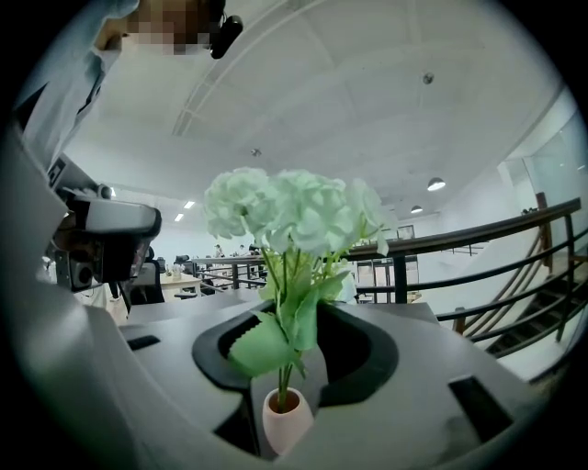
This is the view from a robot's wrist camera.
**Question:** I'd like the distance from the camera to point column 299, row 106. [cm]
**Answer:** 206.7 cm

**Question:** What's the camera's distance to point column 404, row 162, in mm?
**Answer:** 3472 mm

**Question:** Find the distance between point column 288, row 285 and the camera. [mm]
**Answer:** 93 mm

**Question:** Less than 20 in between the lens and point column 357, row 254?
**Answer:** no

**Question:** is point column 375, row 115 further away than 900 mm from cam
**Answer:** yes

